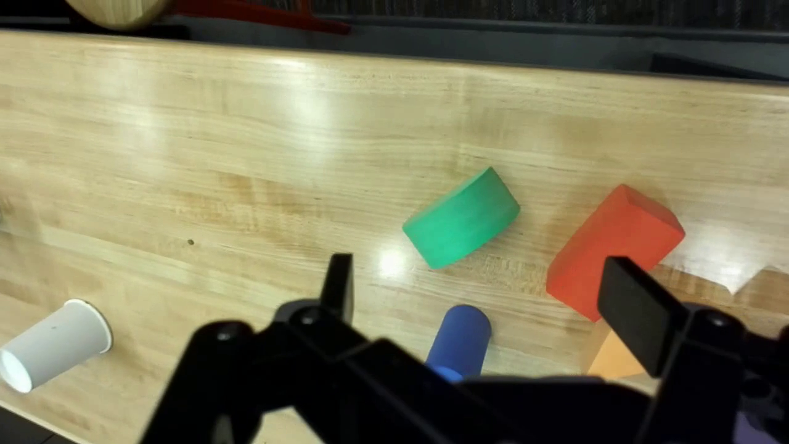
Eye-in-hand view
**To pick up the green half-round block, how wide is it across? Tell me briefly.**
Edge to edge, the green half-round block spans 40 mm.

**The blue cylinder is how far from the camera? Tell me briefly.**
Relative to the camera, the blue cylinder sits at a depth of 318 mm.

